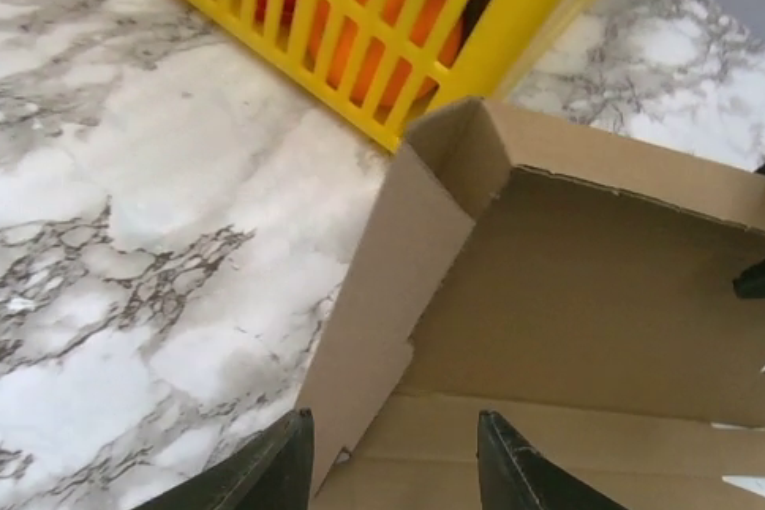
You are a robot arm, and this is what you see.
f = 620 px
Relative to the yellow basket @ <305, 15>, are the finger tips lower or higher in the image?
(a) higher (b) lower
(b) lower

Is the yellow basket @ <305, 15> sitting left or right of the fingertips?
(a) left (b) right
(a) left

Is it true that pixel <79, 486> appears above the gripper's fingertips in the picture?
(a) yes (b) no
(b) no

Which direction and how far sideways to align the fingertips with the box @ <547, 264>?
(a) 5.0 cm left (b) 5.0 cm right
(b) 5.0 cm right

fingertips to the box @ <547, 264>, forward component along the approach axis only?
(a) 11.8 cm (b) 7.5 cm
(b) 7.5 cm

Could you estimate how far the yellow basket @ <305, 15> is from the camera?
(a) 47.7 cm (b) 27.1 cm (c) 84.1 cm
(b) 27.1 cm

